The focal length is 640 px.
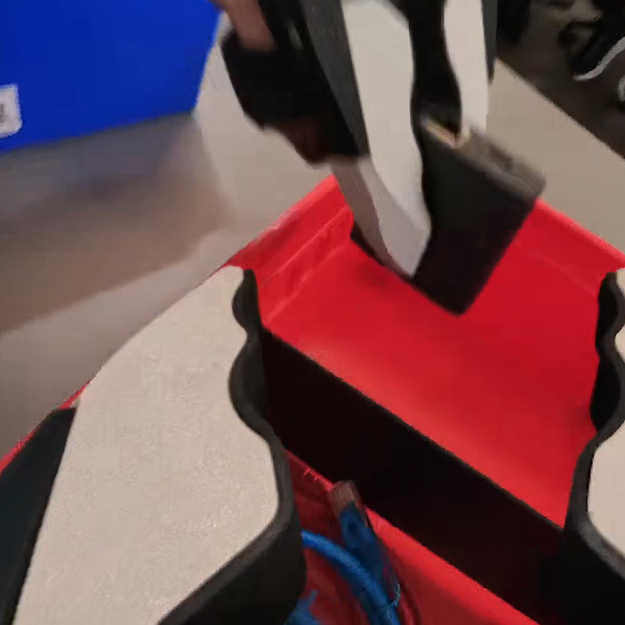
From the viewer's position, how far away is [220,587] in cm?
6.9

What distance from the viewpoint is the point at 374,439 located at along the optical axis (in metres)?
0.256

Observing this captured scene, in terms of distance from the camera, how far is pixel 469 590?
288 mm

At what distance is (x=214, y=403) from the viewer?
3.73 inches

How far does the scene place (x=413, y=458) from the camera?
0.248 meters

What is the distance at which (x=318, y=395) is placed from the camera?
0.848ft

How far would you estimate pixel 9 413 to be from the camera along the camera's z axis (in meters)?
0.307

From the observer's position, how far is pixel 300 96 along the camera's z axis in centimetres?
17.8
